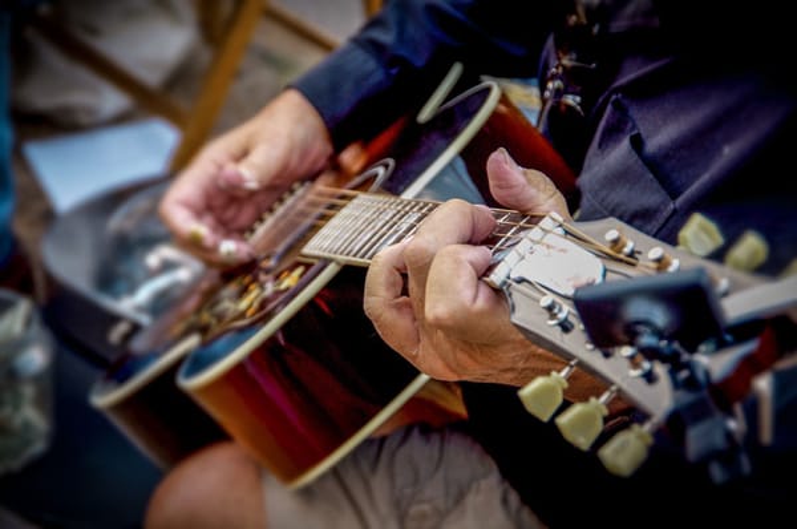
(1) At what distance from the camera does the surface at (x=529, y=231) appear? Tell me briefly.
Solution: About 59.9 cm.
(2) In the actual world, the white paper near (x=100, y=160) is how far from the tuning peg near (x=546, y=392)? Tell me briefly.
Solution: They're about 116.5 cm apart.
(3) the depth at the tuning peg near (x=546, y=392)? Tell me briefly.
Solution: It's roughly 55.6 cm from the lens.
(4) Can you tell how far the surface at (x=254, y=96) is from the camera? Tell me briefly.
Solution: It's about 167.7 cm away.
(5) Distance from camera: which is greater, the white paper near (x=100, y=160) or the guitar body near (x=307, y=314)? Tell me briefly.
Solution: The white paper.
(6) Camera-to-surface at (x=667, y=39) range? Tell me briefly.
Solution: Estimated at 66.5 cm.
